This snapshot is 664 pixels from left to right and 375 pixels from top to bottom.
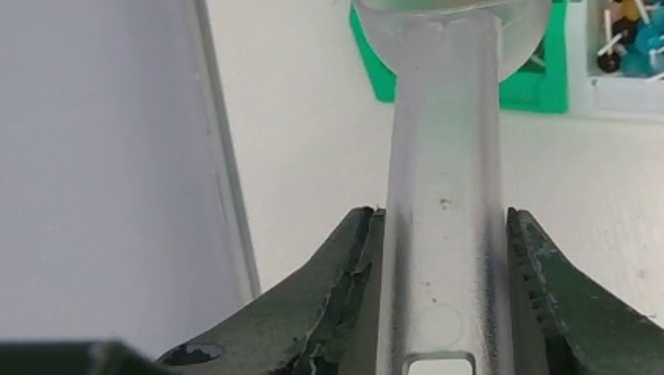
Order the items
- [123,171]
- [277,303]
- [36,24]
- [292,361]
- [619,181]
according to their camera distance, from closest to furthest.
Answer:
[292,361]
[277,303]
[619,181]
[36,24]
[123,171]

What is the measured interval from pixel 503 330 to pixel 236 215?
45.0cm

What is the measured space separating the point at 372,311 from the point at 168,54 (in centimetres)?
49.6

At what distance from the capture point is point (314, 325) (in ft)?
0.283

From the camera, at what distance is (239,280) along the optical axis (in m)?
0.560

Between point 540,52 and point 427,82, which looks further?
point 540,52

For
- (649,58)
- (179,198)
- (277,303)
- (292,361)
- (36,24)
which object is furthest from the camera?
(179,198)

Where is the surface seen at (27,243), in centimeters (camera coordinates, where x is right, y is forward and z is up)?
(-17.0, 42.7, -3.1)

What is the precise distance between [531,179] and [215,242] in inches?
10.23

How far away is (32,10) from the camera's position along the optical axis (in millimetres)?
466

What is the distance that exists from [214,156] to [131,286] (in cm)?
12.7

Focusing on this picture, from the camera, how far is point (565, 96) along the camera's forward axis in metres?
0.369

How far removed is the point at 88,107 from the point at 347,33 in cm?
18.0

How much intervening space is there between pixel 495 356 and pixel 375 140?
14.23 inches

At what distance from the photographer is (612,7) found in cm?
37.1

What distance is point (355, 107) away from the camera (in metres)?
0.481

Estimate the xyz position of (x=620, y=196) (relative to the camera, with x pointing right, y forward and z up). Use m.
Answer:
(0.175, 0.392, -0.007)

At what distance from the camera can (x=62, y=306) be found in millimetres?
437

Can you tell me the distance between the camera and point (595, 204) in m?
0.399

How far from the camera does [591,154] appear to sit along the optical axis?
0.400 meters

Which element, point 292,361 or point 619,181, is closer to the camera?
point 292,361

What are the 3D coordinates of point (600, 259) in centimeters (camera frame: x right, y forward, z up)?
(16.3, 39.8, -4.5)

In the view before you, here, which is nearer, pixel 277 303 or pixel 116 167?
pixel 277 303
